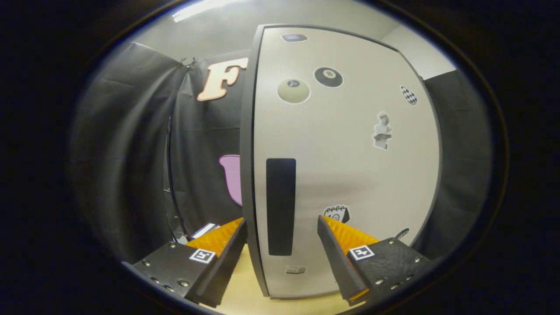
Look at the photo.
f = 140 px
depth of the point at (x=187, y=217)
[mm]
670 millimeters
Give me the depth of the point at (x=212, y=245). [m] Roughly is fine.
0.08 meters
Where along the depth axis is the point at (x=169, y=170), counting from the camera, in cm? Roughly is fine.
63 centimeters
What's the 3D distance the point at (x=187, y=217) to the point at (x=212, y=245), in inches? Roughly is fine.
33 inches
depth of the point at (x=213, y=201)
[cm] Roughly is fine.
66 centimeters
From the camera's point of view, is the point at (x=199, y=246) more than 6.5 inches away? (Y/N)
N
